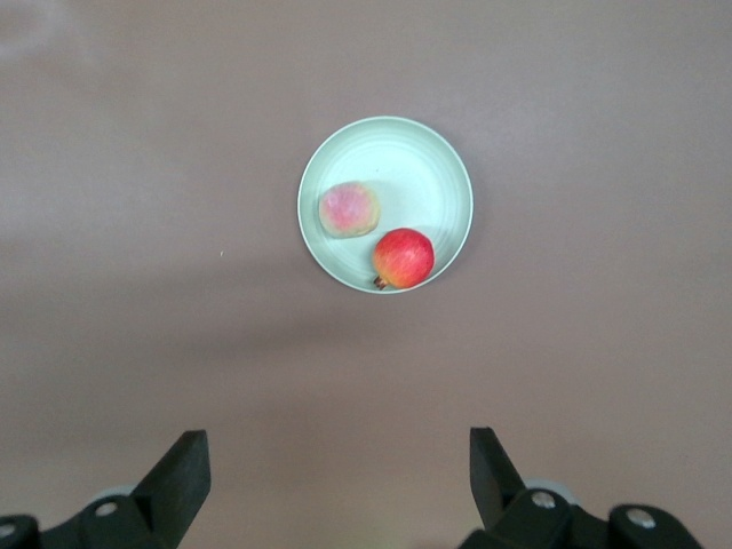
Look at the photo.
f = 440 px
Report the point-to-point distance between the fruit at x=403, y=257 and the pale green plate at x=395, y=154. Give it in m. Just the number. 0.141
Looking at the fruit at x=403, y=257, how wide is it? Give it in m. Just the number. 0.076
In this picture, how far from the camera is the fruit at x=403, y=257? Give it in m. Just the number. 0.534
